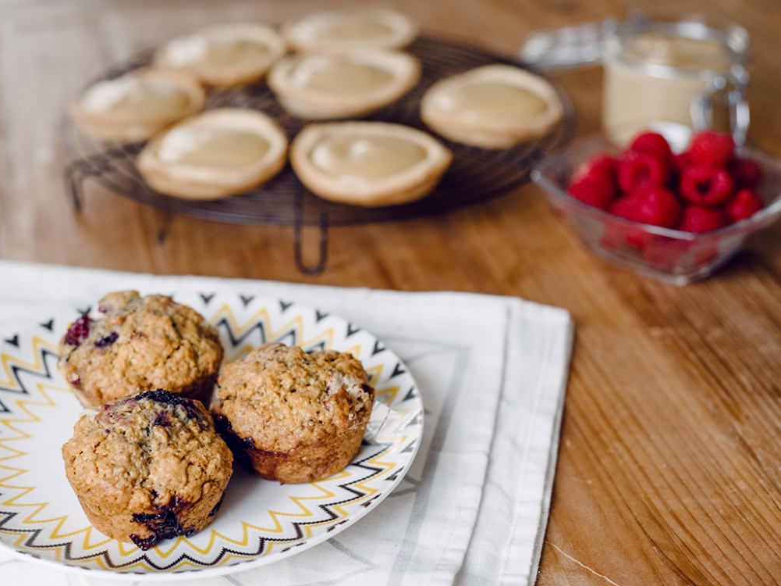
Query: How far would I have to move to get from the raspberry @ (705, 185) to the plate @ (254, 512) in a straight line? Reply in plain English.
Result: The raspberry @ (705, 185) and the plate @ (254, 512) are 29 cm apart.
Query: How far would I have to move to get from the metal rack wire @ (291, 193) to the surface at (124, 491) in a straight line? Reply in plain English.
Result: The metal rack wire @ (291, 193) and the surface at (124, 491) are 29 cm apart.
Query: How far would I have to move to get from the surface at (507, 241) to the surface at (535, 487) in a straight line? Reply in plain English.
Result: The surface at (507, 241) and the surface at (535, 487) are 21 cm apart.
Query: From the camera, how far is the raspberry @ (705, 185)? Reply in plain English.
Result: The raspberry @ (705, 185) sits 61 cm from the camera.
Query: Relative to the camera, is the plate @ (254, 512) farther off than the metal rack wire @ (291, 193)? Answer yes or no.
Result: No
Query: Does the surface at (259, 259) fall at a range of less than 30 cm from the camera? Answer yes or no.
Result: No
